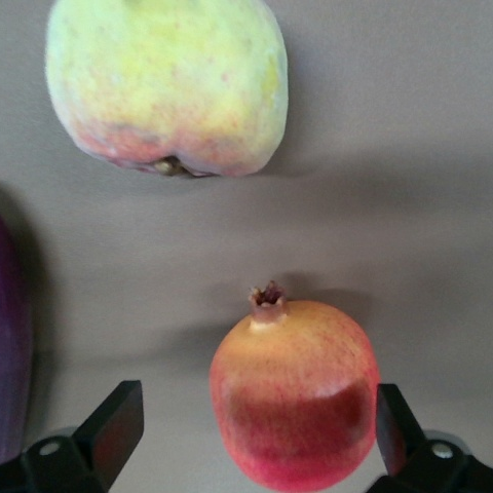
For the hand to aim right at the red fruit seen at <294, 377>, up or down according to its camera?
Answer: Up.
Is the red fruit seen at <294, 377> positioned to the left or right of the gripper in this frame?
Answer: Right.
